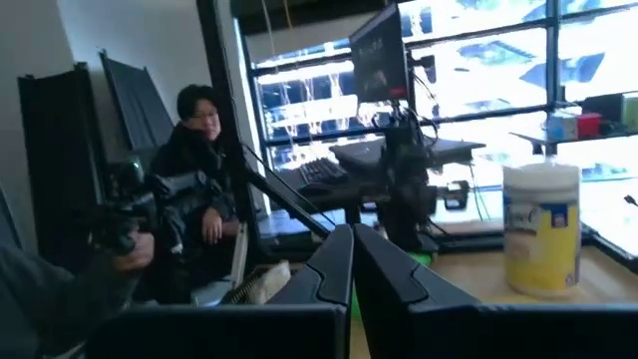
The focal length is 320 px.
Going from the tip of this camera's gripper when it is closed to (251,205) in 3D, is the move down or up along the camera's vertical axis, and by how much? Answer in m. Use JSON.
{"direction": "down", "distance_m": 0.039}

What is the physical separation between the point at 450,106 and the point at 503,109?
516mm

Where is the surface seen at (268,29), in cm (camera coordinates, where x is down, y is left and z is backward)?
(-155.5, 58.6, -332.1)

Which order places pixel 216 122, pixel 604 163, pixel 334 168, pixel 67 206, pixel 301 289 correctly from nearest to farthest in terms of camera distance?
pixel 301 289 → pixel 334 168 → pixel 216 122 → pixel 67 206 → pixel 604 163

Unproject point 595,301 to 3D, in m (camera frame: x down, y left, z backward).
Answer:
(0.182, -0.406, -0.482)

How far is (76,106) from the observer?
7.418 ft

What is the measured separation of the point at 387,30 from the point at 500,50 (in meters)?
2.600

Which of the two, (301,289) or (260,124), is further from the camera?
(260,124)

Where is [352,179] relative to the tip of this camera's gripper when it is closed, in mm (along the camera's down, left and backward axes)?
(-20, -84, -1035)

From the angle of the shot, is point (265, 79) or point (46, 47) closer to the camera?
point (46, 47)

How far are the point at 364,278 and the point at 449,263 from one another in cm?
62.9

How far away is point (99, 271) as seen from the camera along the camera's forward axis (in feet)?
2.102

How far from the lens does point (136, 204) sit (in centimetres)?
69.0

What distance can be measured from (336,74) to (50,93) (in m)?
2.360

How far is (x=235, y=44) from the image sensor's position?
331.7cm

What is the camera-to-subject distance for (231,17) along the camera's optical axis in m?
3.353

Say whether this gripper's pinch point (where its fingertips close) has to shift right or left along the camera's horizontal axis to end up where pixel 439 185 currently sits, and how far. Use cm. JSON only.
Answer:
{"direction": "right", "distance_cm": 18.1}

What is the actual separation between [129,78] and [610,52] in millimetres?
4158

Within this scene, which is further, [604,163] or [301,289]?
[604,163]

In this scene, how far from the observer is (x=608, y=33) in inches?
114.10

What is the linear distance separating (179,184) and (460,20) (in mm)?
3266

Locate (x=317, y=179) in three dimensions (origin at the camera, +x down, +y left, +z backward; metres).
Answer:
(-0.005, 0.028, -1.151)

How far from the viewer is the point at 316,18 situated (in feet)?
10.533

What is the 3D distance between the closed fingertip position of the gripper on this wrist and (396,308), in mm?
47

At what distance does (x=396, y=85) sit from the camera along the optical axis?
114.7 cm

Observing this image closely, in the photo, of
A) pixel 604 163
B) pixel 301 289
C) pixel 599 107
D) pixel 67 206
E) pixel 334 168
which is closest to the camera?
pixel 301 289

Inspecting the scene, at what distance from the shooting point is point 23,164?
2.431 metres
